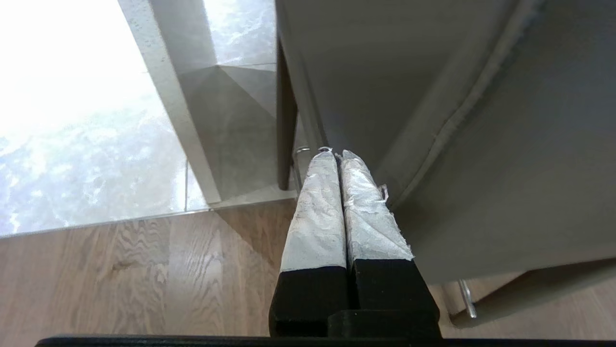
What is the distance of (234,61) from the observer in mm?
1204

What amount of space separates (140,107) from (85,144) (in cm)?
20.6

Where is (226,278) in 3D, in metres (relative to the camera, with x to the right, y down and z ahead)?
(-0.204, 0.246, 0.778)

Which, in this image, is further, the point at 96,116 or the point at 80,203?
the point at 96,116

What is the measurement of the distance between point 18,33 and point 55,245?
95.9 centimetres

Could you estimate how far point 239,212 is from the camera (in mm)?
872

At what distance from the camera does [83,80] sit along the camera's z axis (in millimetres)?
1096

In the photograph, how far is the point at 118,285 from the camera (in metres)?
0.755

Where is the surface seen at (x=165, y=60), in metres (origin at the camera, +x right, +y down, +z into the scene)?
(-0.218, -0.180, 0.474)

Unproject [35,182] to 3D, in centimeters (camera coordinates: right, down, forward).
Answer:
(-77.1, 0.8, 87.7)

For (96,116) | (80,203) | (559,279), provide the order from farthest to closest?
(96,116) > (80,203) > (559,279)

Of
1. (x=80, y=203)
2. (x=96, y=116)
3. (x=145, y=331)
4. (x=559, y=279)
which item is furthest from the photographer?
(x=96, y=116)

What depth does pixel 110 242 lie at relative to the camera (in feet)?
2.645

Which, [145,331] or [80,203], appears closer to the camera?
[145,331]

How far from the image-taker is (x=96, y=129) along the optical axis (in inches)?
38.93

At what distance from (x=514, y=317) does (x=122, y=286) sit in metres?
0.967

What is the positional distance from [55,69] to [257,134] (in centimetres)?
79.4

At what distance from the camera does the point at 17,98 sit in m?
1.030

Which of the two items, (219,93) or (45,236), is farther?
(219,93)

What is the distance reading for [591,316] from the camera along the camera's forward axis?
2.586 feet

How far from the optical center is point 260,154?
3.211 feet

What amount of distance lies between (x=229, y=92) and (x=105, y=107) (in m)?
0.409

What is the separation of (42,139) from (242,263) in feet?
2.451
